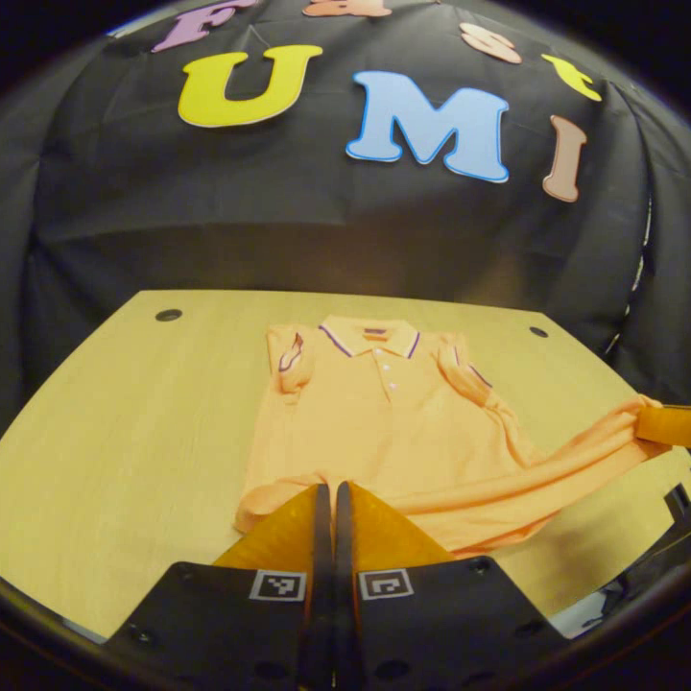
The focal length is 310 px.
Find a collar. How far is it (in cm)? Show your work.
Pixel: (345, 329)
Endpoints: (327, 334), (418, 341)
Apparent size = sqrt((418 - 327)**2 + (341 - 334)**2) = 91 px
True size ~ 16.6 cm
Distance from the camera = focal length * true size / apparent size = 310 * 16.6 / 91 = 56.5 cm
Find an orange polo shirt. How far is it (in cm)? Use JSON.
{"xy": [384, 414], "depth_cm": 37.8}
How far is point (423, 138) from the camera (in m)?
0.50
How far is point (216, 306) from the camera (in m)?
0.63
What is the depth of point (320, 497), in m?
0.12
